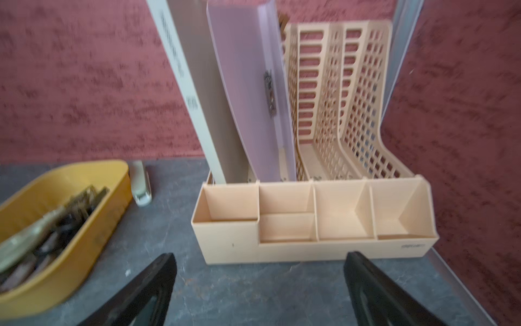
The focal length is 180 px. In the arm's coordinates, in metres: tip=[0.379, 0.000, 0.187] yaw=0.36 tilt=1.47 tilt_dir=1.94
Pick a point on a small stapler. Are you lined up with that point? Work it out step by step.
Small stapler: at (141, 184)
Spot straight below the gripper: below the image
Offset right in the image ~ -0.246 m
Offset up in the image ~ 0.236 m
Image right, in the arm's axes = (cos(yaw), sin(yaw)) = (cos(0.36), sin(0.36)) = (0.936, 0.352)
Image up, in the arm's axes = (-sin(yaw), cos(yaw)) = (-0.352, 0.936)
Move = offset right * image right + offset up * image up = -0.246 * (0.936, 0.352) + 0.236 * (-0.352, 0.936) = (-0.313, 0.134) m
Goal = tip + move = (0.379, 0.000) + (-0.313, 0.134) = (0.066, 0.134) m
Distance to move = sqrt((-0.313)**2 + 0.134**2) = 0.340 m
Lined up (within 0.02 m)? 0.340 >= 0.02, so no
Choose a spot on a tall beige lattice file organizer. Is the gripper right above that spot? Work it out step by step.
Tall beige lattice file organizer: at (310, 226)
Spot straight below the gripper: below the image
Offset right in the image ~ 0.070 m
Offset up in the image ~ 0.130 m
Image right, in the arm's axes = (cos(yaw), sin(yaw)) = (cos(0.36), sin(0.36)) = (0.936, 0.352)
Image up, in the arm's axes = (-sin(yaw), cos(yaw)) = (-0.352, 0.936)
Move = offset right * image right + offset up * image up = 0.070 * (0.936, 0.352) + 0.130 * (-0.352, 0.936) = (0.020, 0.146) m
Goal = tip + move = (0.379, 0.000) + (0.020, 0.146) = (0.399, 0.146) m
Distance to move = sqrt(0.020**2 + 0.146**2) = 0.147 m
Lined up (within 0.02 m)? 0.147 >= 0.02, so no
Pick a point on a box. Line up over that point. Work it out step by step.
Box: at (84, 242)
Spot straight below the gripper: below the image
Offset right in the image ~ -0.250 m
Offset up in the image ~ 0.104 m
Image right, in the arm's axes = (cos(yaw), sin(yaw)) = (cos(0.36), sin(0.36)) = (0.936, 0.352)
Image up, in the arm's axes = (-sin(yaw), cos(yaw)) = (-0.352, 0.936)
Move = offset right * image right + offset up * image up = -0.250 * (0.936, 0.352) + 0.104 * (-0.352, 0.936) = (-0.271, 0.009) m
Goal = tip + move = (0.379, 0.000) + (-0.271, 0.009) = (0.108, 0.009) m
Distance to move = sqrt((-0.271)**2 + 0.009**2) = 0.271 m
Lined up before the move (within 0.02 m)? 0.271 >= 0.02, so no
